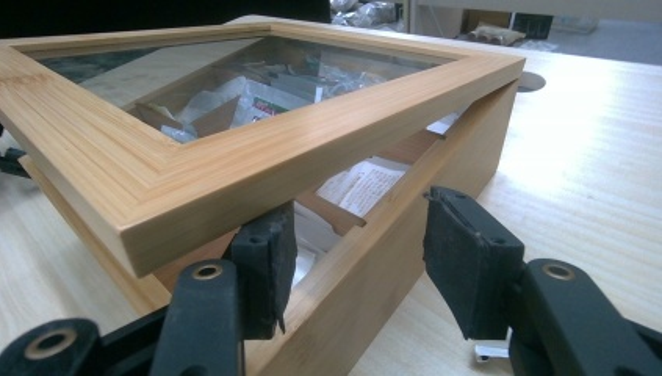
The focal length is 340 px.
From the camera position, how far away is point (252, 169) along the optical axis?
7.5 centimetres

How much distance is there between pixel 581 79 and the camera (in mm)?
340

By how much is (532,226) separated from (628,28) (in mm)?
2276

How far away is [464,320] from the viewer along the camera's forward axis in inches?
3.03

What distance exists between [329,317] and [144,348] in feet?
0.240

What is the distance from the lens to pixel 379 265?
14.3 centimetres

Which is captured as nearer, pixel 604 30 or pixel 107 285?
pixel 107 285

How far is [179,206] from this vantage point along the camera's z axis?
64mm

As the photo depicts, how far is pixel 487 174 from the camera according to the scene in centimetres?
23.5

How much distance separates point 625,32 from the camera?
175.0 centimetres

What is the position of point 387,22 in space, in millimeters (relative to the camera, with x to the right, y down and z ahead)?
(364, -1069, 2194)

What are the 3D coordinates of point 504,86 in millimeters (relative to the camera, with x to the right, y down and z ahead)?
(103, -60, 201)

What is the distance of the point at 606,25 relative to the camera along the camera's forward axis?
1824mm

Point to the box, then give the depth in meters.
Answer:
(406, 226), 0.151 meters

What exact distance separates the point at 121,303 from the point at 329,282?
16.9 centimetres

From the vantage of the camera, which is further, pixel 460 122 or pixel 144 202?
pixel 460 122

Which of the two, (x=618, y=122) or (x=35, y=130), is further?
(x=618, y=122)

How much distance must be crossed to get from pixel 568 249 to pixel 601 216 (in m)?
0.039
